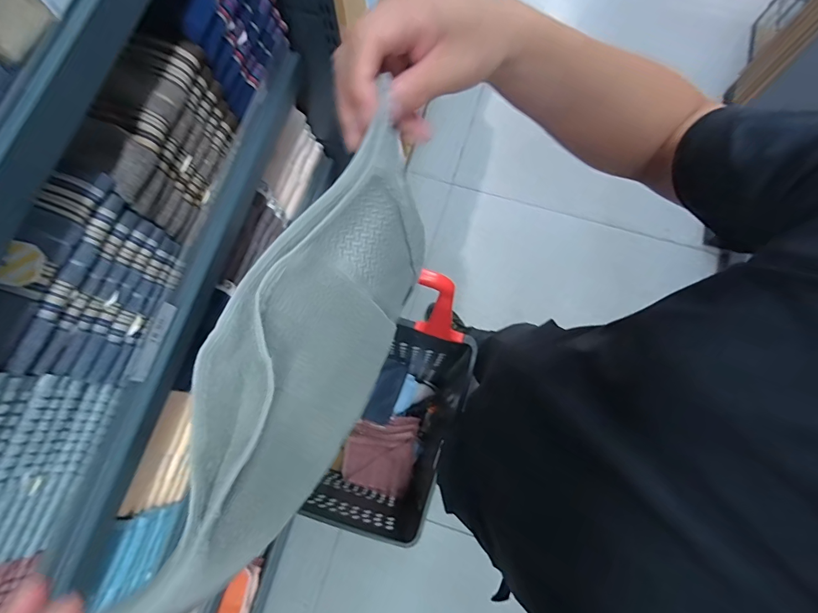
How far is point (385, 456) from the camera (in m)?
1.224
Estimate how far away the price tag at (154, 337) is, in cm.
52.1
